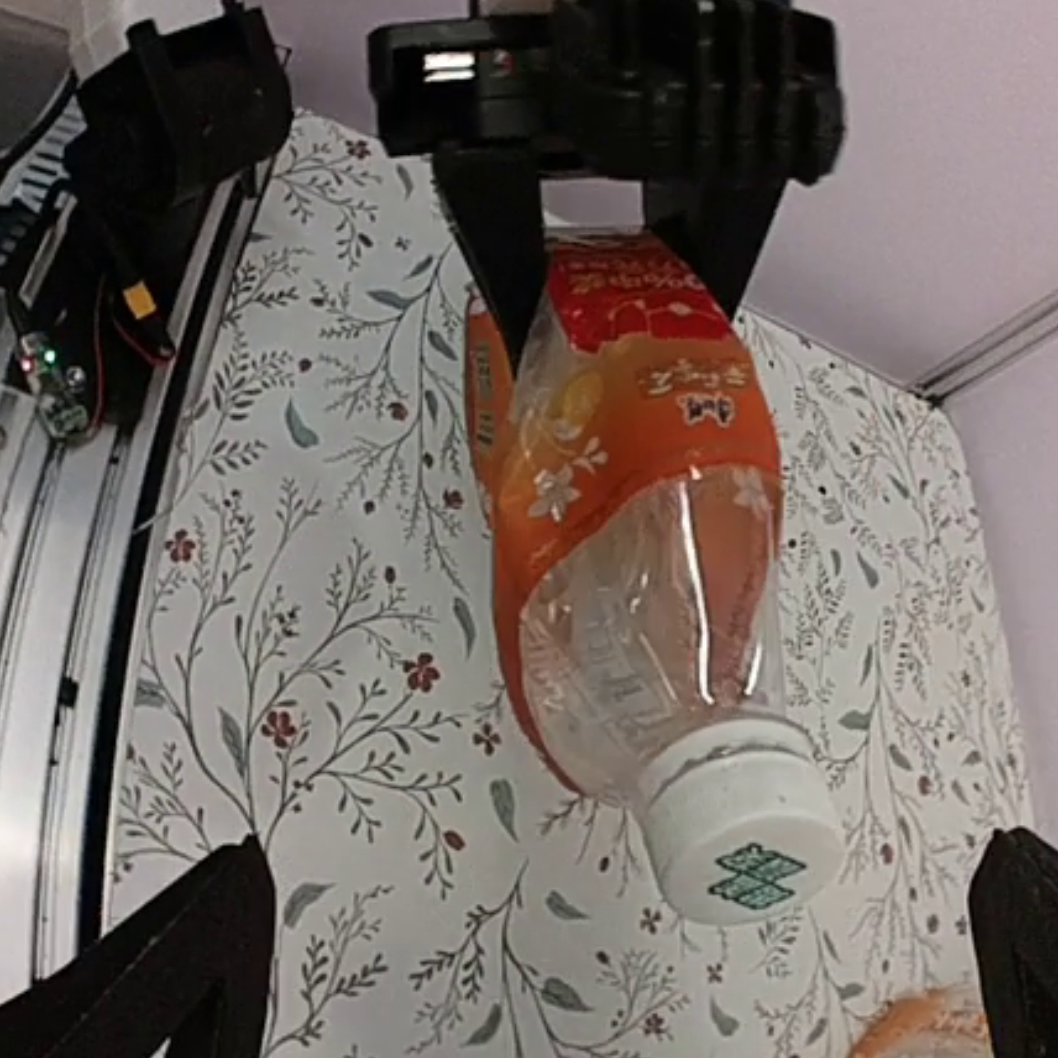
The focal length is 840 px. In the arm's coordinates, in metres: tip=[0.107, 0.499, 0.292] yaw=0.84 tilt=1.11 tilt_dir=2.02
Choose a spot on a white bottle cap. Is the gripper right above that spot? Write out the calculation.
White bottle cap: pixel (742, 829)
Where the gripper would land: (204, 888)
Error right in the image ≈ 0.020 m
Error up in the image ≈ 0.009 m
Image right, in the arm's axes = (cos(yaw), sin(yaw)) = (cos(0.84), sin(0.84)) = (0.667, 0.745)
Image up, in the arm's axes = (-sin(yaw), cos(yaw)) = (-0.745, 0.667)
Move = error right × image right + error up × image up = 0.020 × (0.667, 0.745) + 0.009 × (-0.745, 0.667) = (0.007, 0.021) m
New position = tip + move = (0.107, 0.499) + (0.007, 0.021) = (0.114, 0.520) m
Length of the move = √(0.007² + 0.021²) = 0.022 m
Lined up (within 0.02 m)? 0.022 ≥ 0.02, so no
